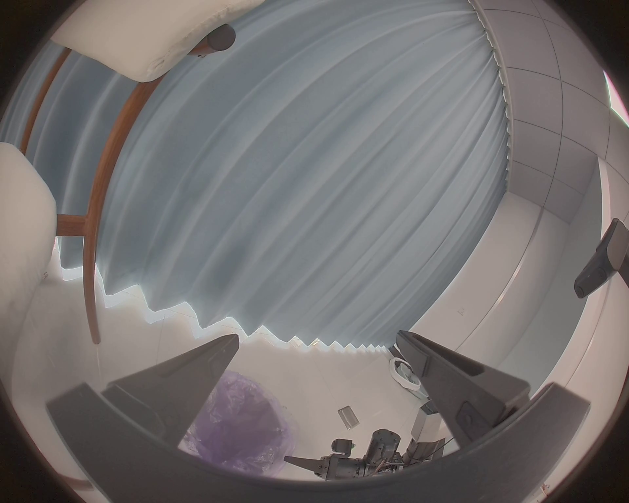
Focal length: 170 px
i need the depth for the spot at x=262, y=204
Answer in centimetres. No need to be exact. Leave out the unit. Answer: 51
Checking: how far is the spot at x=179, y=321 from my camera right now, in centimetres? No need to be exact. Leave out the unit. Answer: 52
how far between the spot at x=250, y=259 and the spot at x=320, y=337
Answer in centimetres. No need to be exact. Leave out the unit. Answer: 78
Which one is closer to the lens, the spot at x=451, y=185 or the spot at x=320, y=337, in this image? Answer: spot at x=451, y=185
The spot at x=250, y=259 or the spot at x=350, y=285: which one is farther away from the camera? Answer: spot at x=350, y=285
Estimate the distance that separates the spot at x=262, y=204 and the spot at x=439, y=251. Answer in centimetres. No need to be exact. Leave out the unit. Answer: 120
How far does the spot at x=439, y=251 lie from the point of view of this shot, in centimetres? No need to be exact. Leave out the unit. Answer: 106
